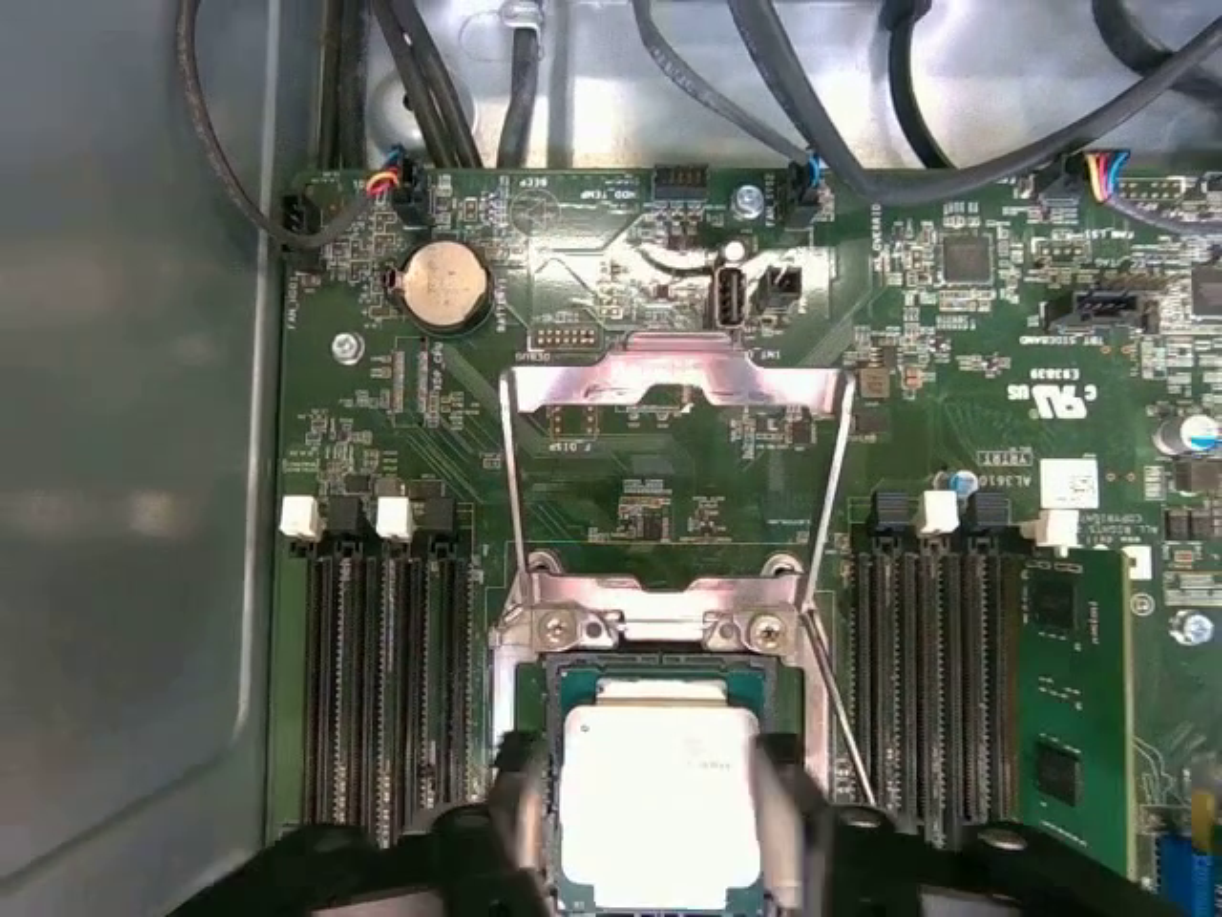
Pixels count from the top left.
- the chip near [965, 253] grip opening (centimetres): 1.1
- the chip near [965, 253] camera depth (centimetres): 17.7
